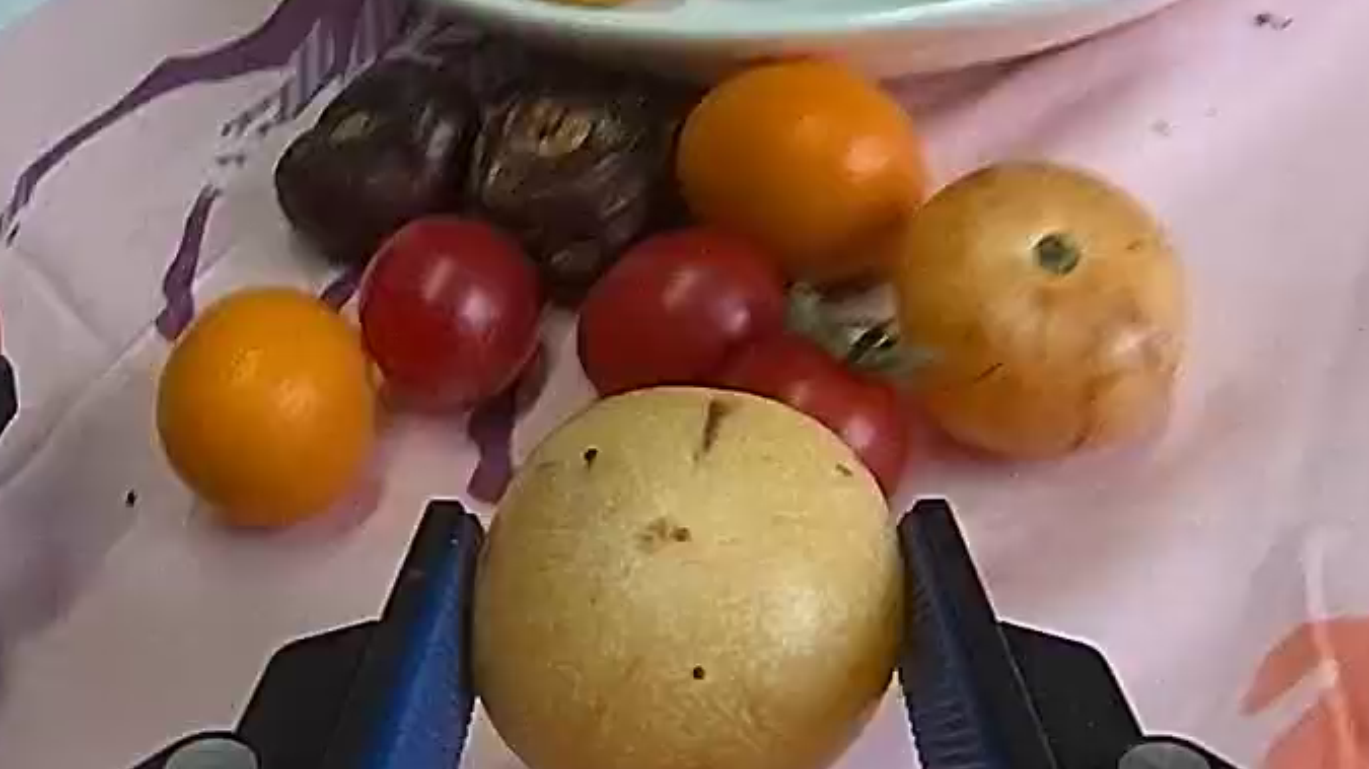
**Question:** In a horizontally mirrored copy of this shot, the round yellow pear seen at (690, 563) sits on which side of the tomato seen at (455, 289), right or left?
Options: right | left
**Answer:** left

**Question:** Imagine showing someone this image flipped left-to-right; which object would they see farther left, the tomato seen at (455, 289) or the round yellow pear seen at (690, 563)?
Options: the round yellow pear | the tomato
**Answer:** the round yellow pear

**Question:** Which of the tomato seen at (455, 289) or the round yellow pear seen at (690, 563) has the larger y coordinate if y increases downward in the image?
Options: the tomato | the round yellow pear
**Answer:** the round yellow pear

